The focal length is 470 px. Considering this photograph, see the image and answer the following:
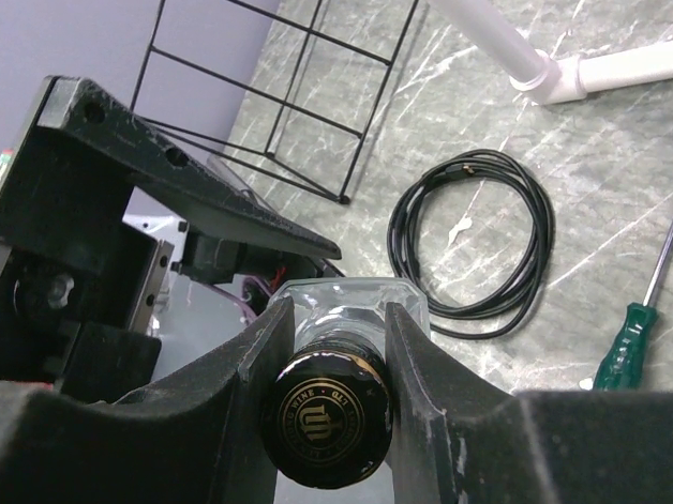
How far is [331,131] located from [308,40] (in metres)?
0.169

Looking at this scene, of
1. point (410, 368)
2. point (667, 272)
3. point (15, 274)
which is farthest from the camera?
point (667, 272)

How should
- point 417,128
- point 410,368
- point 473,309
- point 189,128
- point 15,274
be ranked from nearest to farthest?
point 410,368 < point 15,274 < point 473,309 < point 417,128 < point 189,128

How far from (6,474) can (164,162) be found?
0.160 m

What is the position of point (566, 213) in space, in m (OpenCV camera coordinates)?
(0.190, -0.032, 0.374)

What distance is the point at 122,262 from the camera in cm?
21.0

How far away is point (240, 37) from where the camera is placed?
0.762 meters

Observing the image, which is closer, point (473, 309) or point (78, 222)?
point (78, 222)

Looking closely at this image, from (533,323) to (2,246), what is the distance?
36.2 centimetres

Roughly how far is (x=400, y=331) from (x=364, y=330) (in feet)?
0.097

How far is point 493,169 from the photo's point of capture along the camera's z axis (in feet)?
1.372

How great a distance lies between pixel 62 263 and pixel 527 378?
348mm

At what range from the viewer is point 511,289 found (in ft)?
1.286

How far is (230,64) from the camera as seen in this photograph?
77.6cm

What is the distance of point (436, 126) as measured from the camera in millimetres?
485

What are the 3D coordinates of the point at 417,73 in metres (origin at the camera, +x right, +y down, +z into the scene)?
(0.091, -0.200, 0.515)

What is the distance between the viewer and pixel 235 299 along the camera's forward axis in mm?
705

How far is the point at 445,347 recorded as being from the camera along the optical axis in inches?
17.48

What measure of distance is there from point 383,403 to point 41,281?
14.4cm

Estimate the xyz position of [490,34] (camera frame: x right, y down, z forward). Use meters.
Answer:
(0.104, -0.147, 0.308)

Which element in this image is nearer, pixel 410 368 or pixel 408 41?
pixel 410 368

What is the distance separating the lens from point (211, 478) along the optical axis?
0.070m

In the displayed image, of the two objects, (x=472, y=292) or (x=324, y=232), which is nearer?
(x=472, y=292)
